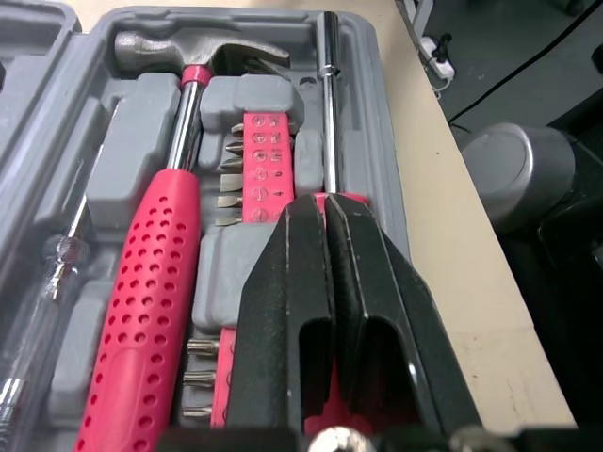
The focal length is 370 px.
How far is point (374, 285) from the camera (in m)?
0.061
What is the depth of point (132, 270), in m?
0.100
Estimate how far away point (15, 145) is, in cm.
12.1
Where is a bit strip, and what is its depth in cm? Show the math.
Pixel: (262, 160)
Edges: (242, 167), (293, 167)
Size in pixels = 293 − 242 = 51 px
Actual size ≈ 1.6 cm
Distance = focal length × actual size ÷ size in pixels = 370 × 1.6 ÷ 51 = 11.6 cm
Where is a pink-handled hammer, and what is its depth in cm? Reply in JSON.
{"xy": [151, 282], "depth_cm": 9.9}
